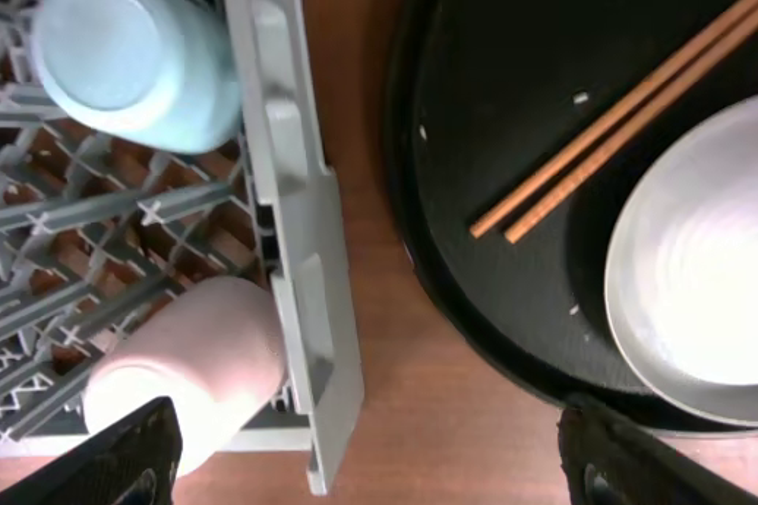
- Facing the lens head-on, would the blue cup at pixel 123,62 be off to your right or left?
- right
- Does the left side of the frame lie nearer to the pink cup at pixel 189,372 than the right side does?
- yes
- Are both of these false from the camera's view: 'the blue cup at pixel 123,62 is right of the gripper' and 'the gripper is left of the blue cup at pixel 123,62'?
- yes
